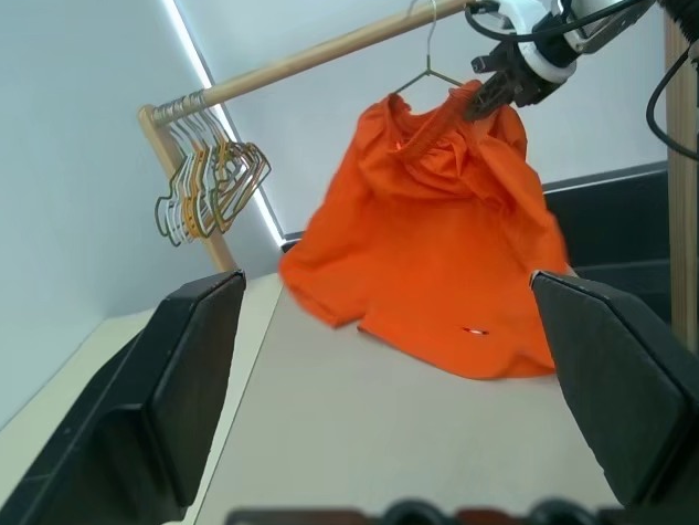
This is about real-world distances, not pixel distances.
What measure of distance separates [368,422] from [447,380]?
0.080 m

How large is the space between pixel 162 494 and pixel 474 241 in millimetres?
467

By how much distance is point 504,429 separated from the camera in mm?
323

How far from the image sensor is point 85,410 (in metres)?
0.060

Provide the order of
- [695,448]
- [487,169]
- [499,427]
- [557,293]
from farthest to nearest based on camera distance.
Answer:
[487,169] > [499,427] > [557,293] > [695,448]

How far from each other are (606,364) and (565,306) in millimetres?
16

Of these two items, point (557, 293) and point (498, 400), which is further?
point (498, 400)

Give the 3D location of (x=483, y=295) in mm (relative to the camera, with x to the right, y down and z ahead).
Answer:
(140, 35, 456)

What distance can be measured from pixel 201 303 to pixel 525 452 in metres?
0.295

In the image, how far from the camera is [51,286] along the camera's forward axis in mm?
677

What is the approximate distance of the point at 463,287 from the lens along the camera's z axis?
1.560 ft

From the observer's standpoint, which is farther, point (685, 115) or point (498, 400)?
point (685, 115)

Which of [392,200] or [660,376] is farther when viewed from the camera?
[392,200]

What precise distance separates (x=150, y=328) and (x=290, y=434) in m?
0.360

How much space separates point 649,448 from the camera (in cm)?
6.6

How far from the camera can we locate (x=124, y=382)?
0.063m

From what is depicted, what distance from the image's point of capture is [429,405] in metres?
0.371

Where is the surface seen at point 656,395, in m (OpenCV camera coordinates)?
(0.046, 0.020, 0.065)

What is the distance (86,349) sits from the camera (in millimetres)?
707

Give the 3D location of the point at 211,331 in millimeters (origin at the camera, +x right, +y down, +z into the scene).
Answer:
(-25, 13, 80)

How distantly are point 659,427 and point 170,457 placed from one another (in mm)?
74

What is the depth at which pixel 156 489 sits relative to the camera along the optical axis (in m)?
0.067

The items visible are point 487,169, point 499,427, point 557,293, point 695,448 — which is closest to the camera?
point 695,448
